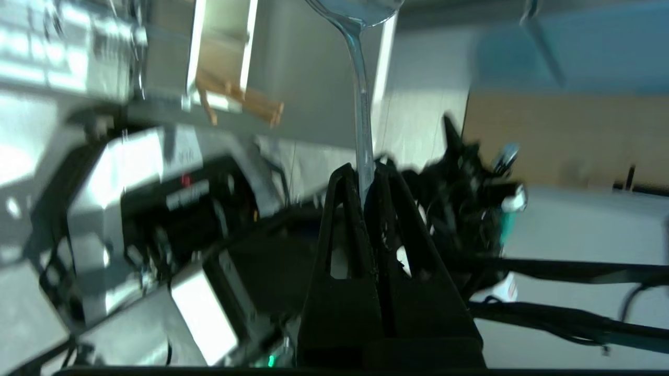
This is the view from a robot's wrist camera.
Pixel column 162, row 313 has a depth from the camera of forty-six centimetres.
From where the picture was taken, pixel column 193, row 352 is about forty-eight centimetres away.
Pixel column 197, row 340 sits forty-eight centimetres from the camera.
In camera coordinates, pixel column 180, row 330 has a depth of forty-seven centimetres.
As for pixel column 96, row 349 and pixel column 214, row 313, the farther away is pixel column 214, row 313.
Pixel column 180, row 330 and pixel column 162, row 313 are four centimetres apart.
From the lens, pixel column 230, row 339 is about fifty-one centimetres away.
